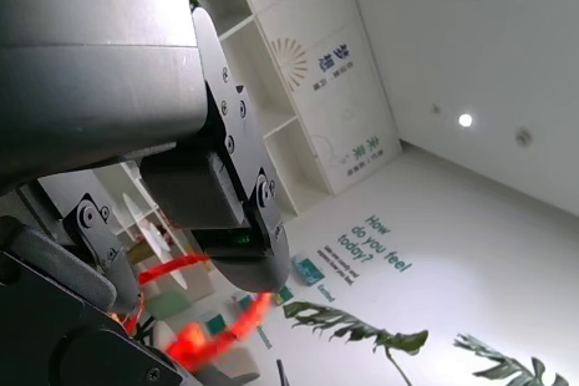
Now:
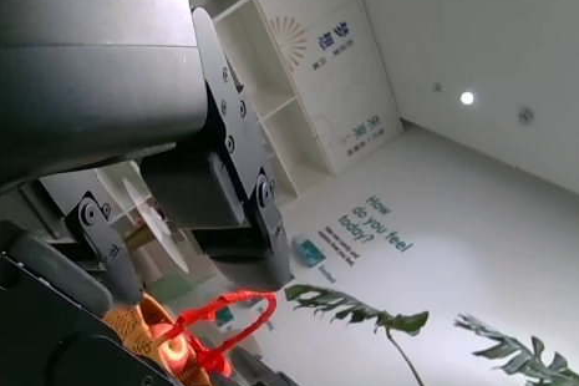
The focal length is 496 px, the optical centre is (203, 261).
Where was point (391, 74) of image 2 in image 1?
[390, 95]
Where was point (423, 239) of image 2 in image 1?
[423, 259]
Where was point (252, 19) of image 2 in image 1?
[253, 40]
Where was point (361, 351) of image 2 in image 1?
[360, 371]
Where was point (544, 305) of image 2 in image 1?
[544, 327]
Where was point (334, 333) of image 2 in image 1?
[332, 351]
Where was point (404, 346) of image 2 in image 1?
[403, 366]
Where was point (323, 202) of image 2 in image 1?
[322, 221]
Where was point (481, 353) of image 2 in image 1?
[481, 373]
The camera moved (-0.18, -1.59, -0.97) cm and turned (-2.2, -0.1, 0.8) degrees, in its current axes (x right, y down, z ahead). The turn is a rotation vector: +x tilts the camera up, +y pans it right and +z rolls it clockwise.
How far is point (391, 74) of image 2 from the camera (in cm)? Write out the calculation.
In image 1: (390, 95)
Lens distortion: small
Corrected for the turn = (390, 95) rotated by (2.2, 0.1, -0.8) degrees = (391, 71)
Parallax in y = 71 - 74 = -3 px, too small to triangulate
Estimated depth ≈ 391.8 cm
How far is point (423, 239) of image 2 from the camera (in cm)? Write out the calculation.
In image 1: (423, 259)
Lens distortion: small
Corrected for the turn = (423, 259) rotated by (2.2, 0.1, -0.8) degrees = (424, 237)
Parallax in y = 237 - 239 = -2 px, too small to triangulate
Estimated depth ≈ 336.2 cm
